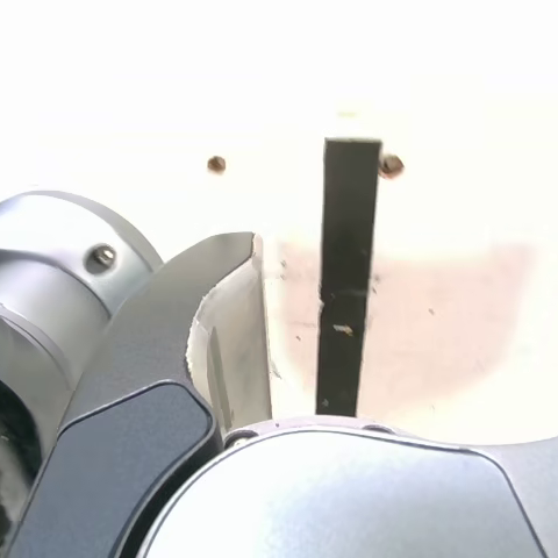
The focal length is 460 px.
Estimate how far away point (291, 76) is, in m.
0.153
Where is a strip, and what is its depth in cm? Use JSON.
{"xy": [350, 279], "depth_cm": 18.7}
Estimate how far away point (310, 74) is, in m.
0.152
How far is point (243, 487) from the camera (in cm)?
5.5
